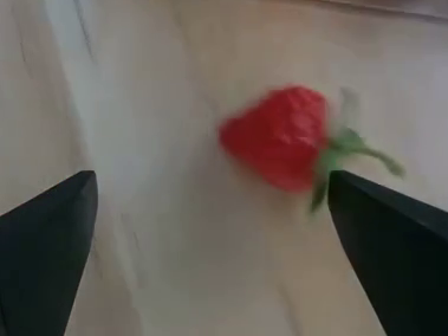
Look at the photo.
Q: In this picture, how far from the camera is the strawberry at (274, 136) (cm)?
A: 10.5cm.
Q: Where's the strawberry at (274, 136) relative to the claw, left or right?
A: Right.
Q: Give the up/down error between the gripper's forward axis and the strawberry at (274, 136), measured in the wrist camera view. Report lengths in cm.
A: 1.5cm up.
